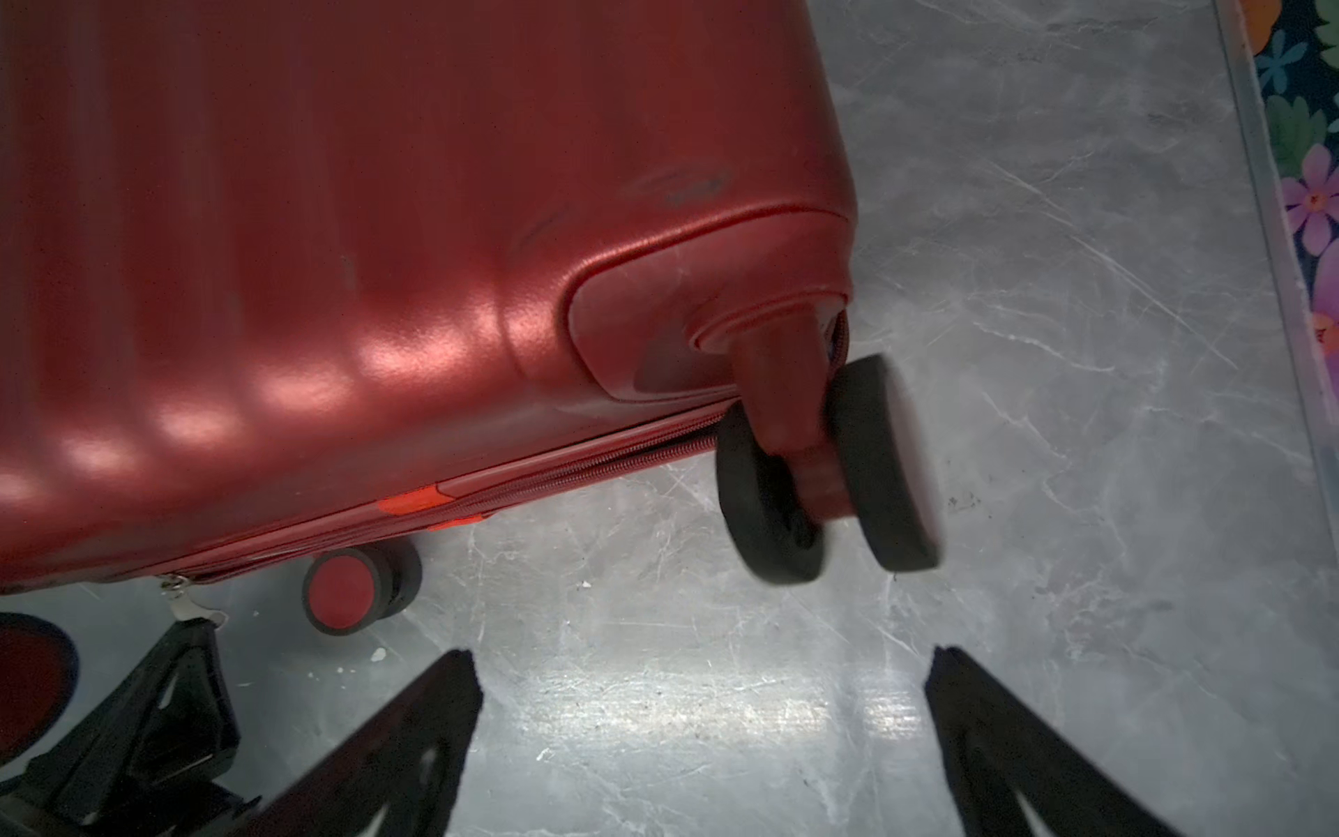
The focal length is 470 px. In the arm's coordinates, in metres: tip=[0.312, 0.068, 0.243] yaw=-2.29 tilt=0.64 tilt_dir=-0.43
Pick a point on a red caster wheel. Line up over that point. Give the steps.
Red caster wheel: at (360, 585)
Where the gripper would land: (763, 532)
Offset right in the image ≈ -0.267 m
Offset up in the image ≈ -0.033 m
Image right, in the arm's axes = (cos(yaw), sin(yaw)) = (cos(-2.29), sin(-2.29)) = (-0.659, -0.752)
Image up, in the arm's axes = (-sin(yaw), cos(yaw)) = (0.752, -0.659)
Move = offset right × image right + offset up × image up = -0.267 × (-0.659, -0.752) + (-0.033) × (0.752, -0.659) = (0.151, 0.223) m
Goal = tip + move = (0.312, 0.068) + (0.151, 0.223) = (0.463, 0.291) m
Length of the move = √(0.151² + 0.223²) = 0.269 m
Lined up to begin with (within 0.02 m)? 0.269 ≥ 0.02, so no
